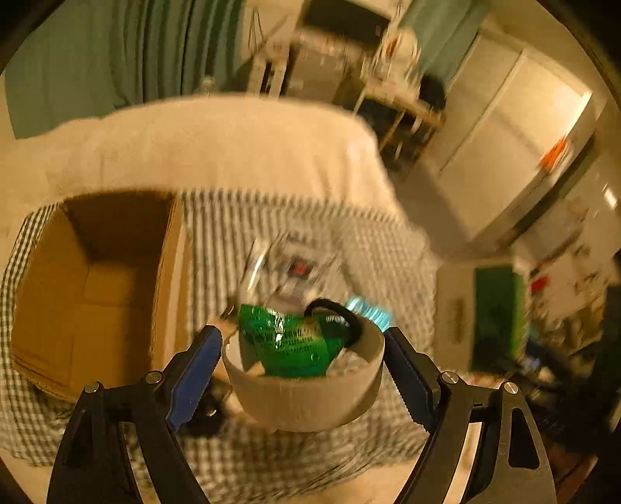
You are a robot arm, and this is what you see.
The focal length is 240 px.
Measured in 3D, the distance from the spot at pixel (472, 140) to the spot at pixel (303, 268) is 2384 millimetres.
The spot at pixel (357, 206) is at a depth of 548 millimetres.
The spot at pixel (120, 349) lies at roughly 273 millimetres from the camera.
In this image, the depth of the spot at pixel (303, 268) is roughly 435 millimetres.
